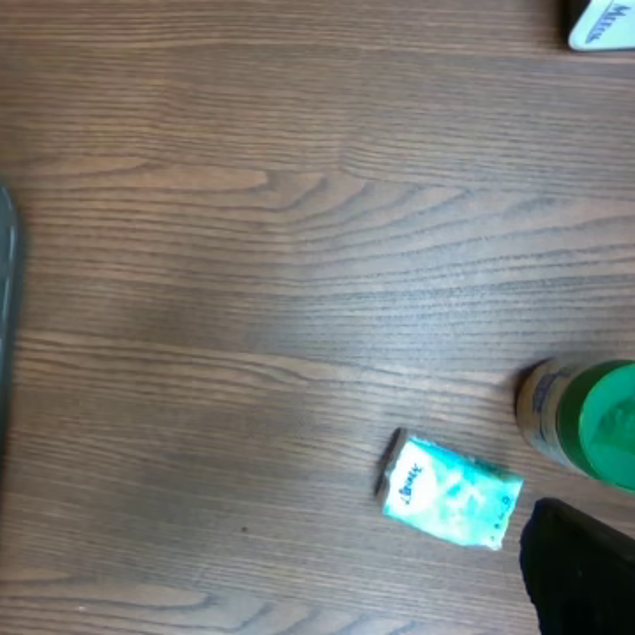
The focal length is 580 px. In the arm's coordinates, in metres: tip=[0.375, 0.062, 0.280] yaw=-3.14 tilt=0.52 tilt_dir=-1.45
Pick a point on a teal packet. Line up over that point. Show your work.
Teal packet: pixel (447, 494)
Spot straight below the gripper: (278, 395)
Error right in the image ≈ 0.102 m
Error up in the image ≈ -0.057 m
Image right, in the arm's axes = (cos(yaw), sin(yaw)) = (cos(-3.14), sin(-3.14)) = (-1.000, -0.002)
Image up, in the arm's axes = (-sin(yaw), cos(yaw)) = (0.002, -1.000)
Move = error right × image right + error up × image up = 0.102 × (-1.000, -0.002) + (-0.057) × (0.002, -1.000) = (-0.102, 0.057) m
New position = tip + move = (0.375, 0.062) + (-0.102, 0.057) = (0.273, 0.119) m
Length of the move = √((-0.102)² + 0.057²) = 0.117 m
Already lined up (within 0.02 m)? 0.117 ≥ 0.02, so no
